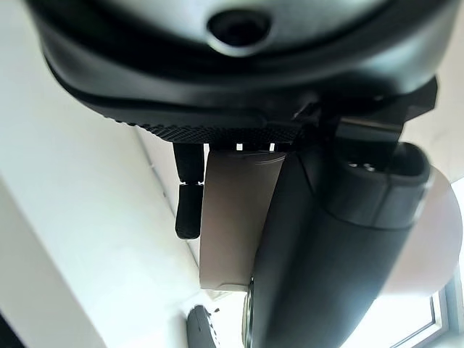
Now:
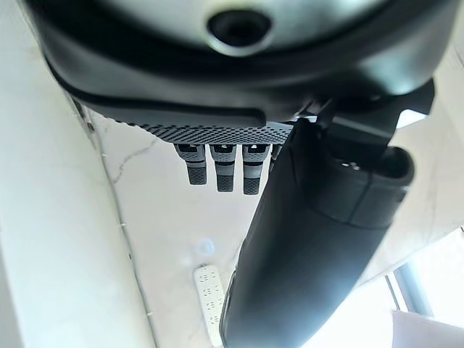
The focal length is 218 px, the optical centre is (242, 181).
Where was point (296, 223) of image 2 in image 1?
on the gripper
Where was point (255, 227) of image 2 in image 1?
on the gripper
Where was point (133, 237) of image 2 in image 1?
[161, 181]
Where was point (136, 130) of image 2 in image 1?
hidden
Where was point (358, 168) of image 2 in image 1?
on the gripper
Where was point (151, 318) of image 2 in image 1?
[188, 244]
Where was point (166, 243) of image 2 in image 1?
hidden
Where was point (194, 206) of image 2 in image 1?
hidden
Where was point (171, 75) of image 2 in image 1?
on the gripper
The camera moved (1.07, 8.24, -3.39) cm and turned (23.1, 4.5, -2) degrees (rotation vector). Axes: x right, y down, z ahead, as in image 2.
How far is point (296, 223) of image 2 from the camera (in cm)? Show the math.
Match in image 1: it moves with the camera, so can't triangulate
Depth ≈ 6.0 cm
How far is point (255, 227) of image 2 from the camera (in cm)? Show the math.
Match in image 1: it moves with the camera, so can't triangulate
Depth ≈ 7.8 cm
